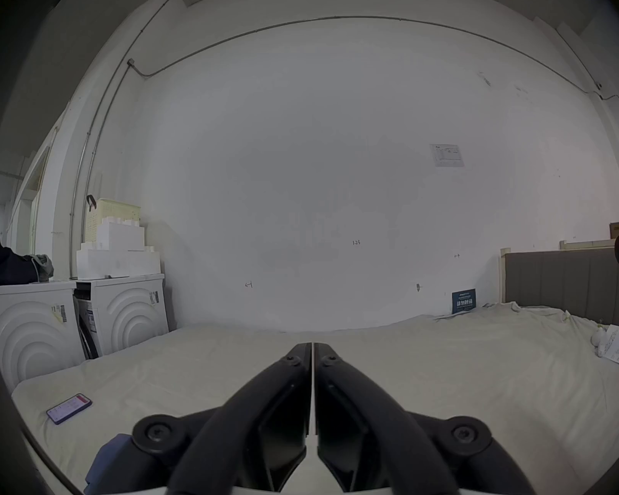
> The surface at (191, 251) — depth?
Approx. 133.6 cm
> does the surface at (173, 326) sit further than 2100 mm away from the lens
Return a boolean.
False
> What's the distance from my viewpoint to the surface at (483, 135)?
Approx. 110.0 cm
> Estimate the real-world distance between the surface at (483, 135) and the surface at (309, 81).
Approx. 133.0 cm
